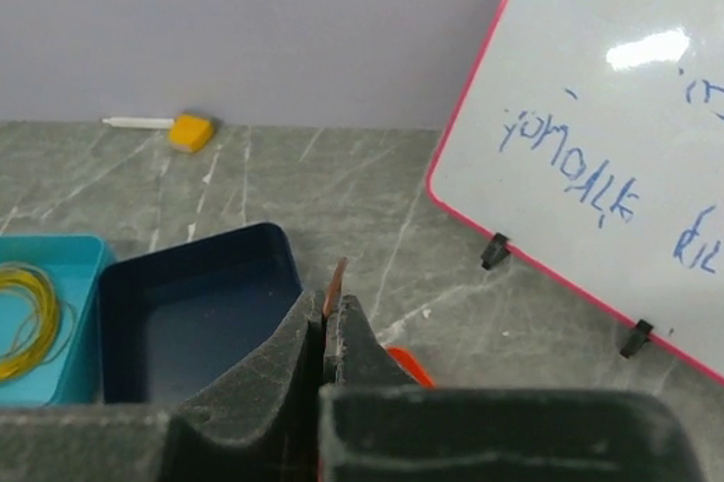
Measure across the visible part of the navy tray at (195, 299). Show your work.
Actual span ~ 19.1 cm
Edges: (102, 345), (300, 290)
Span in the image = sqrt((300 - 102)**2 + (345 - 290)**2) = 205 px
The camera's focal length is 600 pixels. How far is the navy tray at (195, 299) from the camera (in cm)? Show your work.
Depth = focal length * actual span / span in the image = 600 * 19.1 / 205 = 55.9 cm
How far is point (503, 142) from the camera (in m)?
0.58
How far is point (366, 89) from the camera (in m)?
0.70
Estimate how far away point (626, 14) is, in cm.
49.7
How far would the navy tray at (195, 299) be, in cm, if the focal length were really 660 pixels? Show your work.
Depth = focal length * actual span / span in the image = 660 * 19.1 / 205 = 61.5 cm
